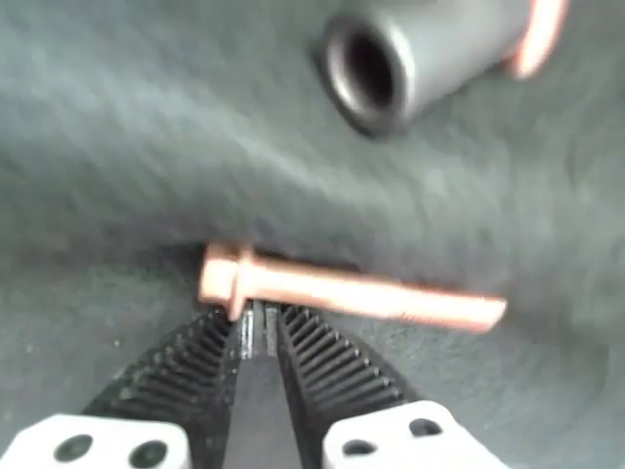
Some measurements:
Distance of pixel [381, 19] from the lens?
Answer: 7.9cm.
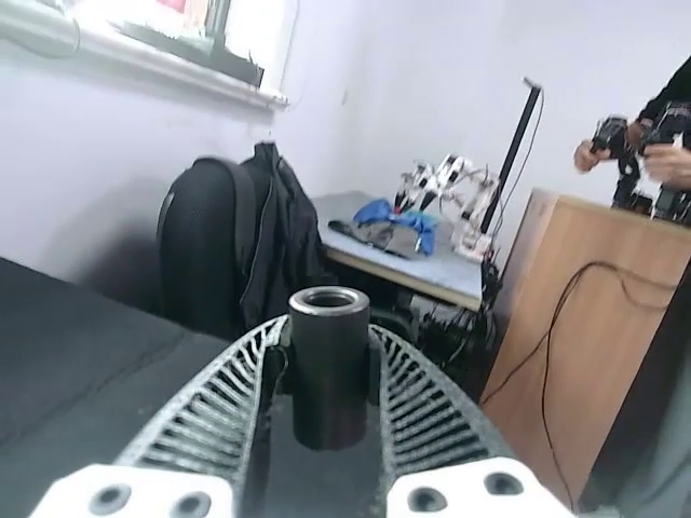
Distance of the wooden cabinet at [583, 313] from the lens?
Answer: 101.2cm.
